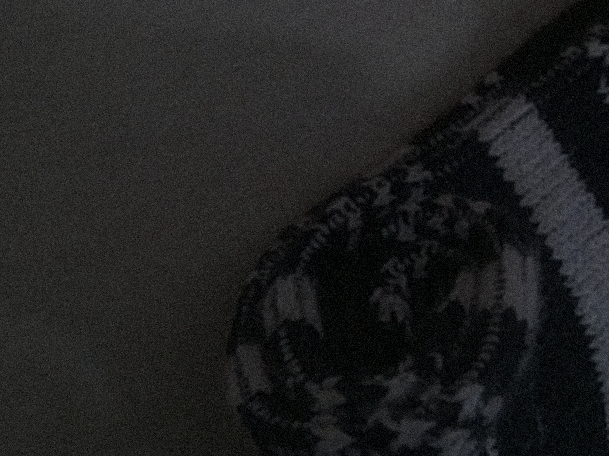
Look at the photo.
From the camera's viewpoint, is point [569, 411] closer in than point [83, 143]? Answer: No
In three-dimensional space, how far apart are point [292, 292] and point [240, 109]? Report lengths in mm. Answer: Point [292, 292] and point [240, 109] sit about 24 mm from each other.
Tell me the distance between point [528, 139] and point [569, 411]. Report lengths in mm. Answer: As the crow flies, point [528, 139] to point [569, 411] is 38 mm.
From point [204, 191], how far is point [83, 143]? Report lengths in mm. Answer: The estimated distance from point [83, 143] to point [204, 191] is 15 mm.
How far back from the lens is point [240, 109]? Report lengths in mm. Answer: The distance between the lens and point [240, 109] is 99 mm.
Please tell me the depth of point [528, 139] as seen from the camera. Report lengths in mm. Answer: The picture puts point [528, 139] at a depth of 104 mm.
